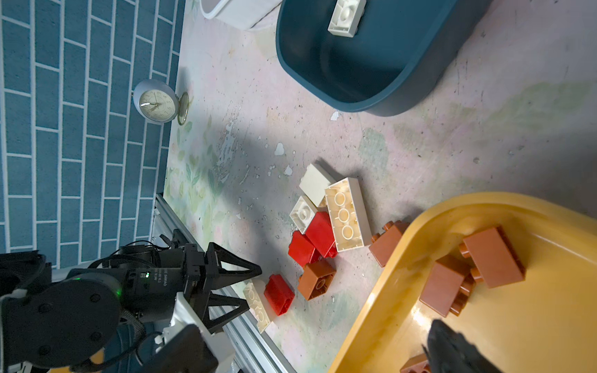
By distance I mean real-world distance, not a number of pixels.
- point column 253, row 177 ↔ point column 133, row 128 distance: 500 mm
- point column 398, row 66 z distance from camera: 215 mm
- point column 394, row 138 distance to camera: 218 mm
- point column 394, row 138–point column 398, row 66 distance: 60 mm
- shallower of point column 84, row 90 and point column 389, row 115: point column 389, row 115
